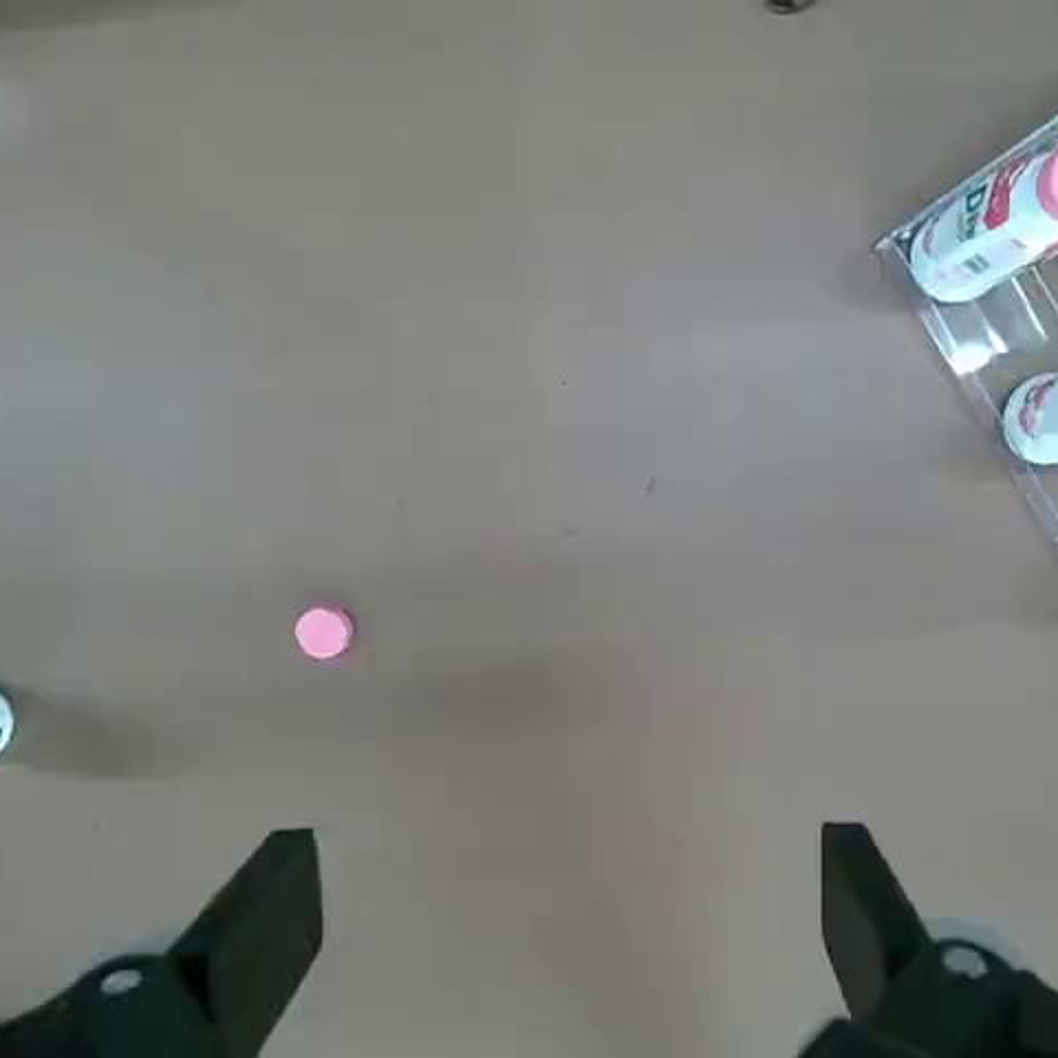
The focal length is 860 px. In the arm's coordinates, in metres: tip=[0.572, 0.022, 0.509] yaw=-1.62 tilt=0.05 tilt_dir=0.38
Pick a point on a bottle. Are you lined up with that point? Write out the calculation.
Bottle: pixel (1021, 210)
Going straight down, the gripper lands at: (628, 556)
Offset right in the image ≈ 0.218 m
Offset up in the image ≈ 0.205 m
Image right, in the arm's axes = (cos(yaw), sin(yaw)) = (cos(-1.62), sin(-1.62)) = (-0.049, -0.999)
Image up, in the arm's axes = (-sin(yaw), cos(yaw)) = (0.999, -0.049)
Move = offset right × image right + offset up × image up = 0.218 × (-0.049, -0.999) + 0.205 × (0.999, -0.049) = (0.194, -0.228) m
Goal = tip + move = (0.572, 0.022) + (0.194, -0.228) = (0.766, -0.206) m
Distance to move = √(0.194² + (-0.228)²) = 0.299 m
Lined up (within 0.02 m)? 0.299 ≥ 0.02, so no
